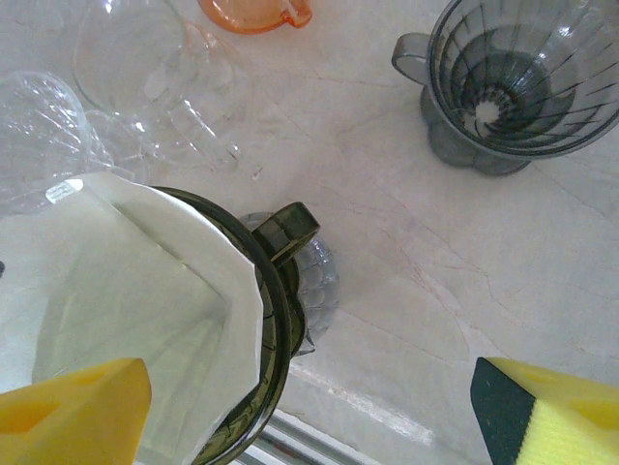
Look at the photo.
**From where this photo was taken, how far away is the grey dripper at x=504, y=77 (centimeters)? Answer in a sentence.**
The z-distance from the camera to the grey dripper at x=504, y=77 is 25.7 centimeters.

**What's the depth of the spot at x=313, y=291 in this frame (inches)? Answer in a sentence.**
Seen from the camera, the spot at x=313, y=291 lies at a depth of 11.7 inches.

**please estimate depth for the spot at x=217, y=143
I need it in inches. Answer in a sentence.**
The camera is separated from the spot at x=217, y=143 by 12.5 inches.

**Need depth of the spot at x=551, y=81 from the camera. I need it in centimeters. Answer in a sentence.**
The range from the camera to the spot at x=551, y=81 is 23.3 centimeters.

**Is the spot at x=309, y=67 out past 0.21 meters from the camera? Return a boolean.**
True

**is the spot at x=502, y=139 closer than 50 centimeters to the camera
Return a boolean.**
True

